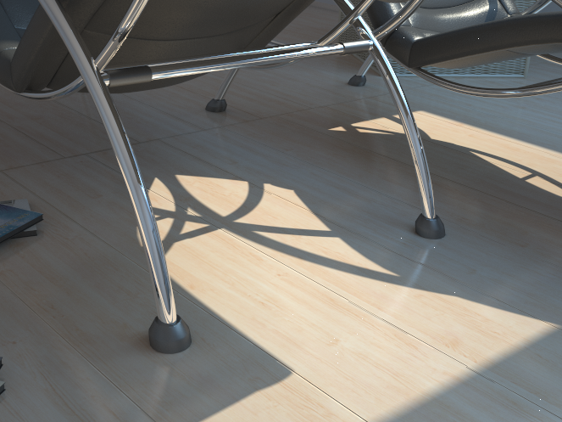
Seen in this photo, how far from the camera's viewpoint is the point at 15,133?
2345 millimetres

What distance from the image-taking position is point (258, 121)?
2.61 metres

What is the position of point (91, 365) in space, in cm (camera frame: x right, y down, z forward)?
(-31, 26, 128)

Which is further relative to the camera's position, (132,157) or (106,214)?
(106,214)

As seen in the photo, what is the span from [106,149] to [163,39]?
667 mm

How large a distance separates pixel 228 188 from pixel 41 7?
72 centimetres

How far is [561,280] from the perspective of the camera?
64.8 inches

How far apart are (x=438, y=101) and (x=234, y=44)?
1.34 meters

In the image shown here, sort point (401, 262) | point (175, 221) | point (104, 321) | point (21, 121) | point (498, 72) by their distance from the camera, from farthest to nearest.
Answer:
1. point (498, 72)
2. point (21, 121)
3. point (175, 221)
4. point (401, 262)
5. point (104, 321)

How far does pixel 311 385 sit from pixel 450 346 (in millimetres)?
292

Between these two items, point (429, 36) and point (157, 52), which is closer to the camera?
point (157, 52)

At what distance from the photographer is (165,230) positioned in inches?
69.8

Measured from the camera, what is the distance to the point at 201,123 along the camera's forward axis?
255 cm

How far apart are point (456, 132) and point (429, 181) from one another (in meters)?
0.90

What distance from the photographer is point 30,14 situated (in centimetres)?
190

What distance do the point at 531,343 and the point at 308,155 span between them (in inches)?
42.0

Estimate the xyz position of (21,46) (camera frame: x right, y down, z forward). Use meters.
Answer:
(-0.55, -0.35, 1.61)

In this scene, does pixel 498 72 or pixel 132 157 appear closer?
pixel 132 157

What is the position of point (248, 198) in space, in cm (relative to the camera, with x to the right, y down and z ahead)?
(-8, -3, 198)

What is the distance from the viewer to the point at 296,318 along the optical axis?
4.75 ft

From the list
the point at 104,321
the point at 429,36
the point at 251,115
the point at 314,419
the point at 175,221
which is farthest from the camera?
the point at 251,115

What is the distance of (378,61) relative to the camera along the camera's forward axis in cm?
181

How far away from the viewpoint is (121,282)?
5.05 feet
